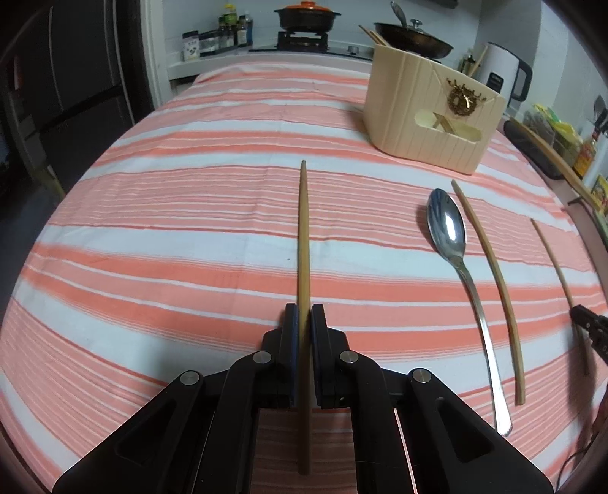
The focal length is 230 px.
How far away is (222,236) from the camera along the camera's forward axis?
0.158 metres

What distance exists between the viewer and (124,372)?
94 millimetres

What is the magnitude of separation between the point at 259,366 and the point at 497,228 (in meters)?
0.260

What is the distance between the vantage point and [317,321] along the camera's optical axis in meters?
0.103

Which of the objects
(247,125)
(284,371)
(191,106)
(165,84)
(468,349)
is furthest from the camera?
(165,84)

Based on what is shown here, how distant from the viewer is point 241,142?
0.771 feet

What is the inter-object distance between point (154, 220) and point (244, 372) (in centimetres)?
15.4

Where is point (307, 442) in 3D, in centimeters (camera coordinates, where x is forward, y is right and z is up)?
(8.5, 0.3, -9.1)

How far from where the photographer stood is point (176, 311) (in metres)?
0.122

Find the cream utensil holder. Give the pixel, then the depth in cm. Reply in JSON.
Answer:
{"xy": [429, 113], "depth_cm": 19.1}

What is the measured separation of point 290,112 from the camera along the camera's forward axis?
0.294 meters

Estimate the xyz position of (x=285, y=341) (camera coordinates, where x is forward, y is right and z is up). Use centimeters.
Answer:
(8.7, -0.7, -3.5)

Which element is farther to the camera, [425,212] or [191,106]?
[191,106]

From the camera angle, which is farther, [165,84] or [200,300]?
[165,84]

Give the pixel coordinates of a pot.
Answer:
(304, 16)

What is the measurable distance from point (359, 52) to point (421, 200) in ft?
2.440

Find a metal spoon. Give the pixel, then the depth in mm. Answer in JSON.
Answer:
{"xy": [454, 243], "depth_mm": 154}

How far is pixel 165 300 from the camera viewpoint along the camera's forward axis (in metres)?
0.125

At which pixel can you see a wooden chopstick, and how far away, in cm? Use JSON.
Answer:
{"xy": [304, 231], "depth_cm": 16.2}

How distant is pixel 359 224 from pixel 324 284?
2.30 inches

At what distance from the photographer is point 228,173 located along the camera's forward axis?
0.657ft
